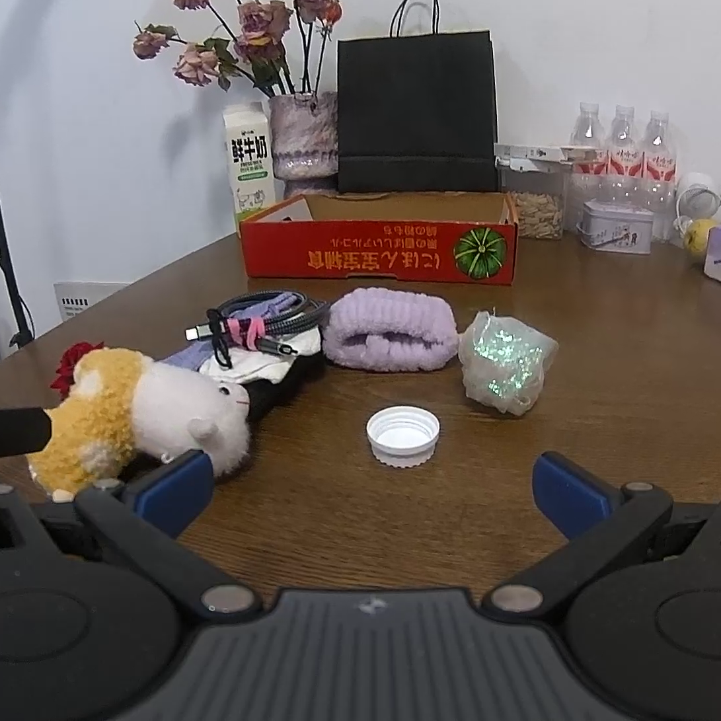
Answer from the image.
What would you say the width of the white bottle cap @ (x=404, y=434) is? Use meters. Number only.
0.042
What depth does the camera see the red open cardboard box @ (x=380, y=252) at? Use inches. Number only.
21.6
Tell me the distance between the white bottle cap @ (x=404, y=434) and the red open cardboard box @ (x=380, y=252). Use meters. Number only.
0.314
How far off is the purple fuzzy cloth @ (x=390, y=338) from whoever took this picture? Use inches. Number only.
14.4
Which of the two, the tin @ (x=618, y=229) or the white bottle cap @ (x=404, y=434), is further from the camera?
tin
